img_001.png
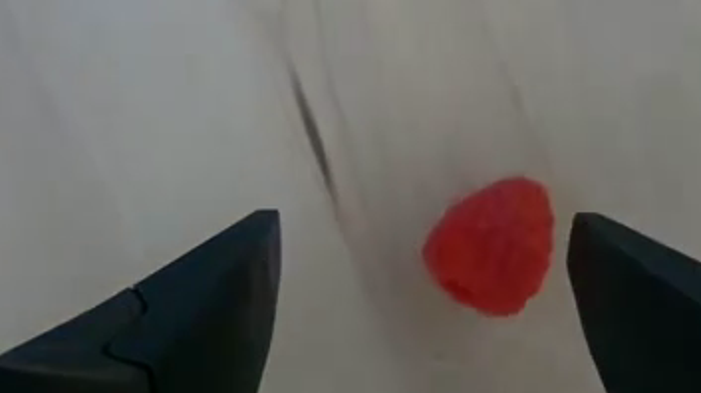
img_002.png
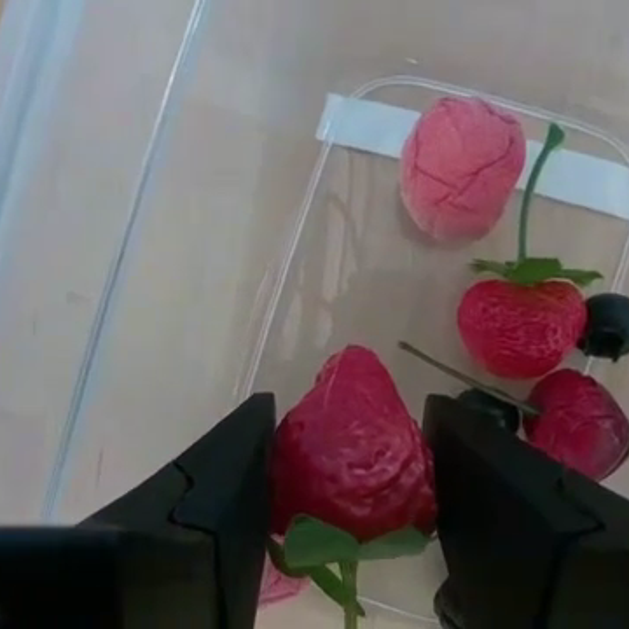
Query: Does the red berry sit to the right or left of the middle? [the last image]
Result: right
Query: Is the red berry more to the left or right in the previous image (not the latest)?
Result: right
